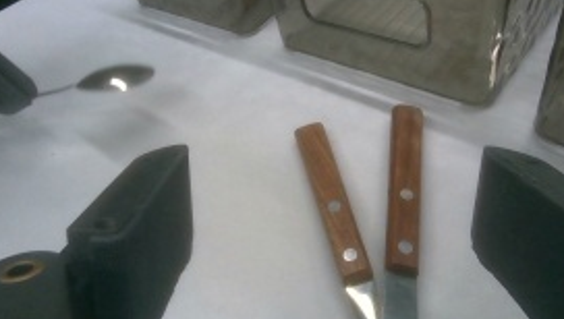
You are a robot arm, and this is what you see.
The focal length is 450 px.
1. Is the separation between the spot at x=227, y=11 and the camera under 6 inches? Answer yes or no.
no
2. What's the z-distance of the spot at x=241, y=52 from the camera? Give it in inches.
Around 13.0 inches.
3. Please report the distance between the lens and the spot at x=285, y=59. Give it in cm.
31.2 centimeters, roughly.
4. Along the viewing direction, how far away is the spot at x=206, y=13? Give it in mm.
352 millimeters.
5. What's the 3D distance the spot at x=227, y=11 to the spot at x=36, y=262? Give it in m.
Best guess: 0.292 meters.
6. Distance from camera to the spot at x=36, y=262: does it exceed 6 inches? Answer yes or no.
no
